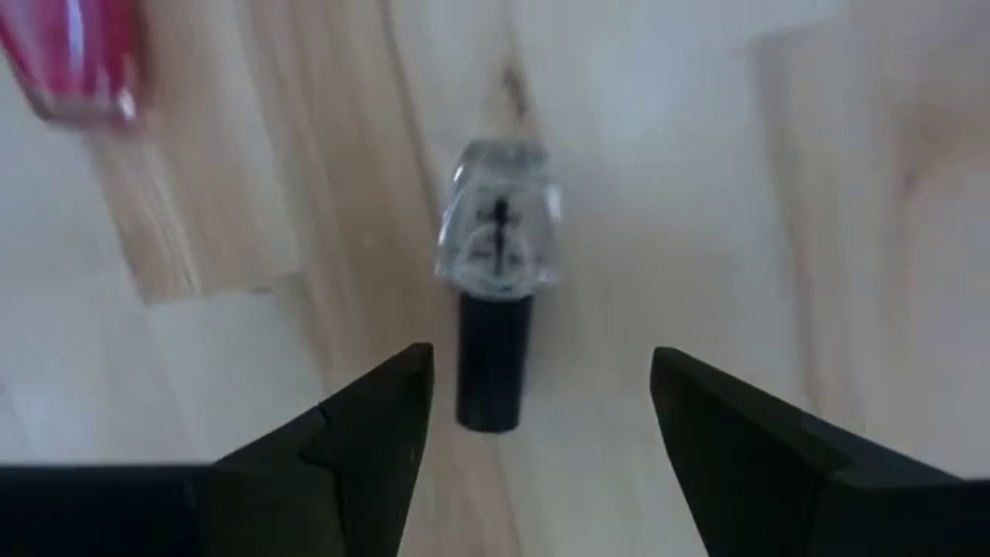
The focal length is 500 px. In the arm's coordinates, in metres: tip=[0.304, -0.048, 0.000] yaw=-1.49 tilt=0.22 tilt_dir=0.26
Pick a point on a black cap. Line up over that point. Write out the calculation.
Black cap: pixel (492, 364)
Going straight down, the gripper lands at: (539, 350)
Offset right in the image ≈ -0.011 m
Offset up in the image ≈ 0.000 m
Image right, in the arm's axes = (cos(yaw), sin(yaw)) = (cos(-1.49), sin(-1.49)) = (0.081, -0.997)
Image up, in the arm's axes = (-sin(yaw), cos(yaw)) = (0.997, 0.081)
Move = offset right * image right + offset up * image up = -0.011 * (0.081, -0.997) + 0.000 * (0.997, 0.081) = (-0.001, 0.011) m
Target = tip + move = (0.304, -0.048) + (-0.001, 0.011) = (0.303, -0.037) m
Length of the move = sqrt((-0.001)^2 + 0.011^2) = 0.011 m
Already lined up (within 0.02 m)? 0.011 < 0.02, so yes
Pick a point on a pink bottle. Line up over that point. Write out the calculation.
Pink bottle: pixel (79, 56)
Going straight down, the gripper lands at: (539, 350)
Offset right in the image ≈ -0.097 m
Offset up in the image ≈ 0.064 m
Image right, in the arm's axes = (cos(yaw), sin(yaw)) = (cos(-1.49), sin(-1.49)) = (0.081, -0.997)
Image up, in the arm's axes = (-sin(yaw), cos(yaw)) = (0.997, 0.081)
Move = offset right * image right + offset up * image up = -0.097 * (0.081, -0.997) + 0.064 * (0.997, 0.081) = (0.056, 0.102) m
Target = tip + move = (0.304, -0.048) + (0.056, 0.102) = (0.360, 0.054) m
Length of the move = sqrt(0.056^2 + 0.102^2) = 0.116 m
Already lined up (within 0.02 m)? 0.116 >= 0.02, so no
